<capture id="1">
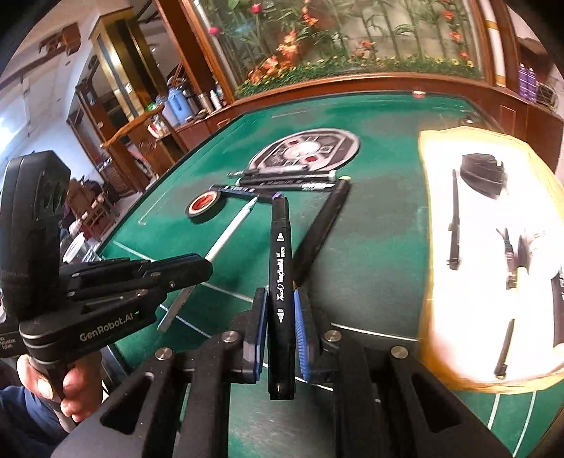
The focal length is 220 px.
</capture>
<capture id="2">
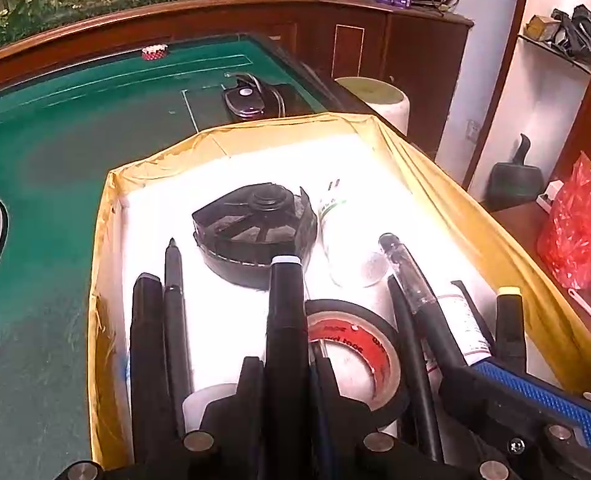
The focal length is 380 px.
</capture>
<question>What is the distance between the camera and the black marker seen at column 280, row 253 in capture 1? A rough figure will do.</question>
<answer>By my estimate, the black marker seen at column 280, row 253 in capture 1 is 14 centimeters from the camera.</answer>
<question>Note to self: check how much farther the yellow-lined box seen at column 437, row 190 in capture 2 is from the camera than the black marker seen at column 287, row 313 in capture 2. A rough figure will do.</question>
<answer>The range offset of the yellow-lined box seen at column 437, row 190 in capture 2 beyond the black marker seen at column 287, row 313 in capture 2 is 8 centimeters.</answer>
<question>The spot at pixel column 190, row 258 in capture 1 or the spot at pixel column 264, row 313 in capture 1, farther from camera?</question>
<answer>Of the pair the spot at pixel column 190, row 258 in capture 1 and the spot at pixel column 264, row 313 in capture 1, the one farther out is the spot at pixel column 190, row 258 in capture 1.</answer>
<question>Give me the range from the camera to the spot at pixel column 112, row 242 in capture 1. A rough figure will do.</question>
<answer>The estimated depth of the spot at pixel column 112, row 242 in capture 1 from the camera is 39 centimeters.</answer>
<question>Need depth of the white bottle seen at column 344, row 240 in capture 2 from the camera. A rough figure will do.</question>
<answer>The white bottle seen at column 344, row 240 in capture 2 sits 19 centimeters from the camera.</answer>
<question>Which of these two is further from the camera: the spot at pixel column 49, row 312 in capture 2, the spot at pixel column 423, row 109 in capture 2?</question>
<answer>When the spot at pixel column 49, row 312 in capture 2 and the spot at pixel column 423, row 109 in capture 2 are compared by camera distance, the farther is the spot at pixel column 423, row 109 in capture 2.</answer>
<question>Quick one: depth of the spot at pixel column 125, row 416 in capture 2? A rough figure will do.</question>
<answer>The depth of the spot at pixel column 125, row 416 in capture 2 is 13 centimeters.</answer>
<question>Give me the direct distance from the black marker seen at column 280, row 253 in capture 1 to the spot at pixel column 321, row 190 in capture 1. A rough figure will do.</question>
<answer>The Euclidean distance from the black marker seen at column 280, row 253 in capture 1 to the spot at pixel column 321, row 190 in capture 1 measures 14 centimeters.</answer>
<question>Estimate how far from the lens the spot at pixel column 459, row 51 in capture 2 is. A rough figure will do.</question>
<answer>The estimated depth of the spot at pixel column 459, row 51 in capture 2 from the camera is 129 centimeters.</answer>
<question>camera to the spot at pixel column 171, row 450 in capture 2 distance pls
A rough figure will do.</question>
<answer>Seen from the camera, the spot at pixel column 171, row 450 in capture 2 lies at a depth of 7 centimeters.</answer>
